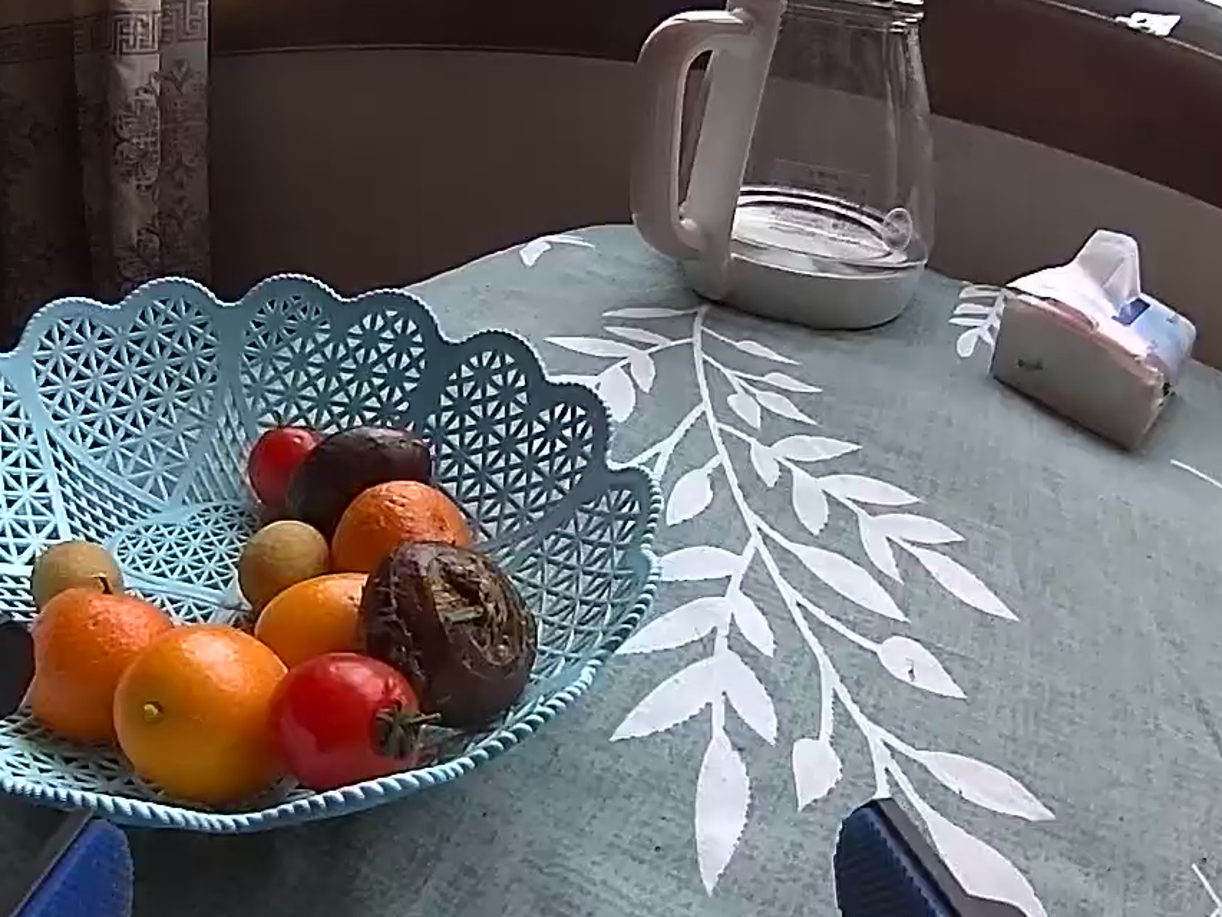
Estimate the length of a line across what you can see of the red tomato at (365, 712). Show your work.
True span ≈ 2.8 cm
Endpoints: (274, 734), (418, 700)
Span in pixels = √((418 − 274)² + (734 − 700)²) = 148 px
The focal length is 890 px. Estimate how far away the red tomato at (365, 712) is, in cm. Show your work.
Distance = focal length × true span / span in pixels = 890 × 2.8 / 148 = 16.8 cm
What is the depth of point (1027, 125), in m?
0.516
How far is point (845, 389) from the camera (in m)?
0.364
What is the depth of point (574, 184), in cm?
75.2
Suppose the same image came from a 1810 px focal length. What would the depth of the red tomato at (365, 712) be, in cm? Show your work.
Distance = focal length × true span / span in pixels = 1810 × 2.8 / 148 = 34.2 cm
